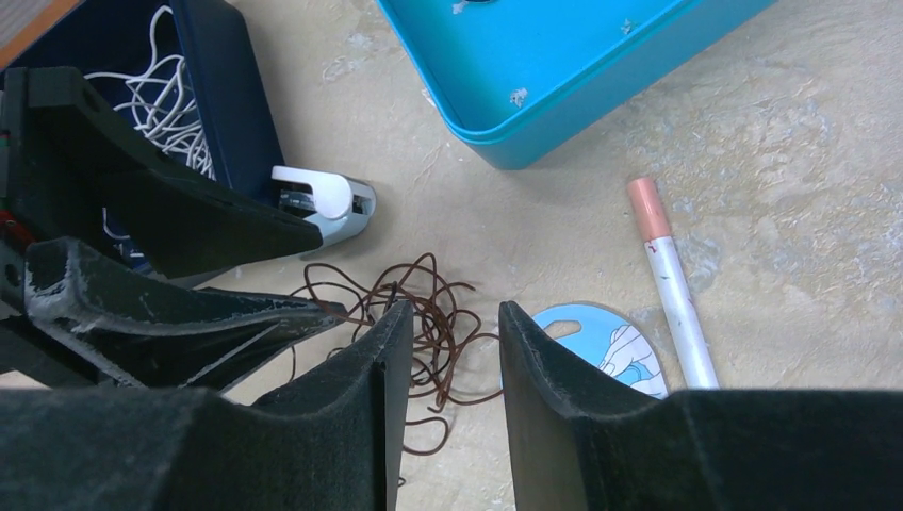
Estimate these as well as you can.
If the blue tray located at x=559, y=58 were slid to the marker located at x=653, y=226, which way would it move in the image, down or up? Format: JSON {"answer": "down"}
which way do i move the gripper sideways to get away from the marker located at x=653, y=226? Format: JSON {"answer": "left"}
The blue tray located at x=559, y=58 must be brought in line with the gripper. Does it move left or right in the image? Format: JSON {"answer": "left"}
